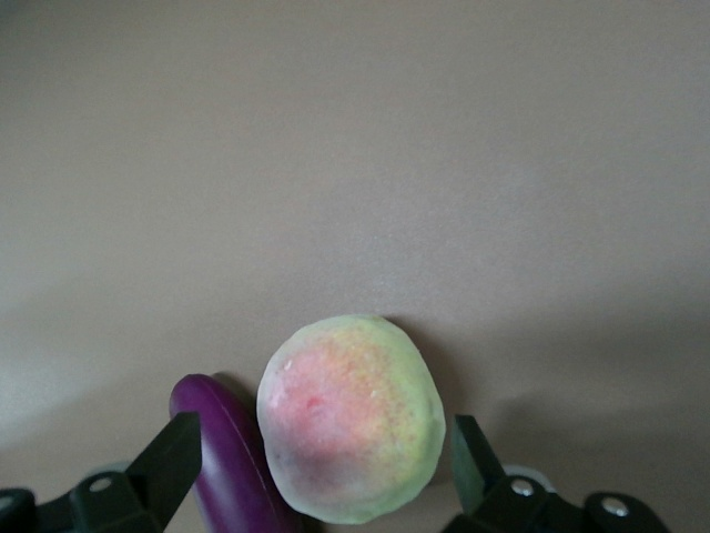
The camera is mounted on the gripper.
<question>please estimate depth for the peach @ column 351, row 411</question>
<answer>About 0.14 m.</answer>
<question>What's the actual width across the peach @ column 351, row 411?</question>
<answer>I'd put it at 0.07 m.</answer>
